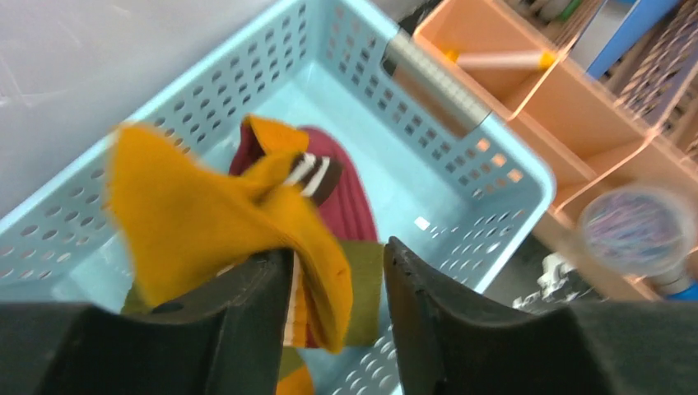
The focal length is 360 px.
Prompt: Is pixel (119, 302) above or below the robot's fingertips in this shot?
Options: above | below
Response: below

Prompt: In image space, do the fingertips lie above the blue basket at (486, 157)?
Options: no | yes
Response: no

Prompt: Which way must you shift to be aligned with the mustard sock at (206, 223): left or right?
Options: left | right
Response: left

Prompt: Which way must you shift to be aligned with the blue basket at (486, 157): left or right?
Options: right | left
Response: right

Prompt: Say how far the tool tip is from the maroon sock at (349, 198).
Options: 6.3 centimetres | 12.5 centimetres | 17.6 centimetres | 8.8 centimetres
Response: 12.5 centimetres

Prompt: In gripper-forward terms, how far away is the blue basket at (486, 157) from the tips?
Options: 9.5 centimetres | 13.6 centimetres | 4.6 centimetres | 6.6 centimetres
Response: 9.5 centimetres

